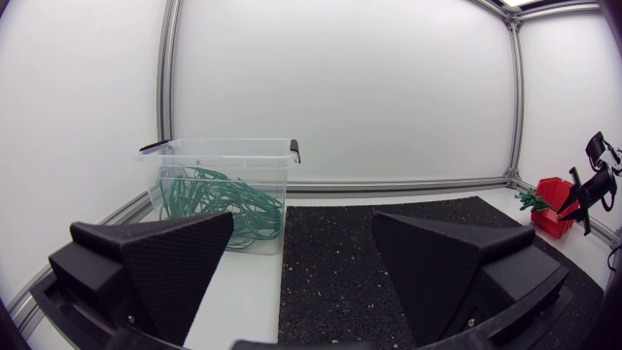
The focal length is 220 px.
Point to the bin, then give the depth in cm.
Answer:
[224, 180], 30.3 cm

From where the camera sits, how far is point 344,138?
0.623 meters

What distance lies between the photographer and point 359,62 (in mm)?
574

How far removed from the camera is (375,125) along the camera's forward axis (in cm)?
61.7

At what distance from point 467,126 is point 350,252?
65.1cm

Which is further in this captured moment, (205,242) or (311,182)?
(311,182)

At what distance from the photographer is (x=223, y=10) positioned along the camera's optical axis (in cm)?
52.1

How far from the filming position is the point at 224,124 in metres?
0.602

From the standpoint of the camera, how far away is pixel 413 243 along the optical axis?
6.6 centimetres

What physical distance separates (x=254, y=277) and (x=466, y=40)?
3.122ft

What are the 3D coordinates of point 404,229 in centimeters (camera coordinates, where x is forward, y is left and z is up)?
(7.3, -3.9, -2.7)

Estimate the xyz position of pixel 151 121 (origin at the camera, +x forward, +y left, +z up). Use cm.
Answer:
(51.4, 42.7, 10.6)

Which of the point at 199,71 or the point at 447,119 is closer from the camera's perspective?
the point at 199,71

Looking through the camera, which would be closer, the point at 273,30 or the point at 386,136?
the point at 273,30

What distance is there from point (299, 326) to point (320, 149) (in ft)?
1.593

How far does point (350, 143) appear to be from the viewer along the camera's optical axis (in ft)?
2.055

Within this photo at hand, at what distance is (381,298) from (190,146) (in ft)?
1.552

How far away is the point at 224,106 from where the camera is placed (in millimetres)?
590
